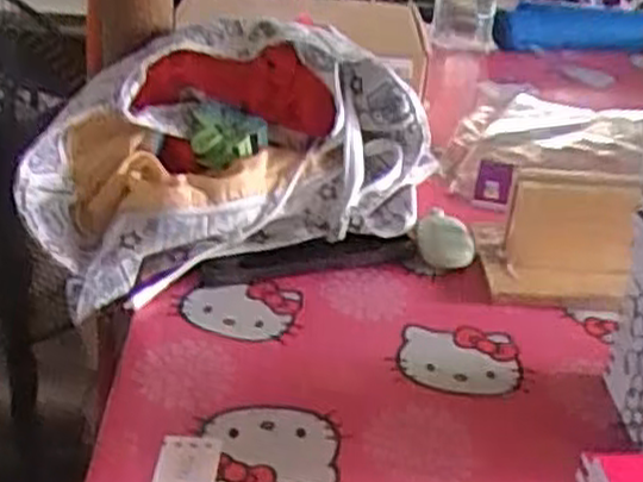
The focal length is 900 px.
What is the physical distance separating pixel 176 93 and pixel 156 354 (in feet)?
0.774

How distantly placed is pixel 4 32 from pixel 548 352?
812mm

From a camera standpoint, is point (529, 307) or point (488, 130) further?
point (488, 130)

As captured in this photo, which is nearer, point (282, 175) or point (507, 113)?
point (282, 175)

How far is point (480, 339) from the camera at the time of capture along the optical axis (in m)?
0.603

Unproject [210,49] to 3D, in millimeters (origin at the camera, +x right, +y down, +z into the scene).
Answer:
(-85, -147, 692)

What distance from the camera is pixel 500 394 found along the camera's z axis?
0.556m

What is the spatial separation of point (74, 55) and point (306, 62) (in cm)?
44.7

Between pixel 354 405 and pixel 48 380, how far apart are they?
122.7cm

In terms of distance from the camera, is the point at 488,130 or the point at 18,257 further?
the point at 18,257

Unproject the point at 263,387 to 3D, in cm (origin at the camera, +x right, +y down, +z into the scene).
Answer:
(-3.5, 9.0, 54.7)

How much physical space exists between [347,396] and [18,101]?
0.759m

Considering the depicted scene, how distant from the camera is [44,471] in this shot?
141.6 centimetres

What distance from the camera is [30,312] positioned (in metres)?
1.127

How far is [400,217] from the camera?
2.285 feet

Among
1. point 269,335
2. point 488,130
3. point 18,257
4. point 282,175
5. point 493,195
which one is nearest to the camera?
point 269,335

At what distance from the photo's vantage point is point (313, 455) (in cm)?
49.7

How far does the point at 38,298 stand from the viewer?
3.664ft

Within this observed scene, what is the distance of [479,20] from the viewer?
117.4 centimetres

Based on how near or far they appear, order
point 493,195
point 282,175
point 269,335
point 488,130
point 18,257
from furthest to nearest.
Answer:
point 18,257 > point 488,130 > point 493,195 > point 282,175 > point 269,335

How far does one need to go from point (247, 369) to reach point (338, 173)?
0.658 feet

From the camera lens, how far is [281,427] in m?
0.514

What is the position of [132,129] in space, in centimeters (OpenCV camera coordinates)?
(-13.5, -8.0, 64.4)
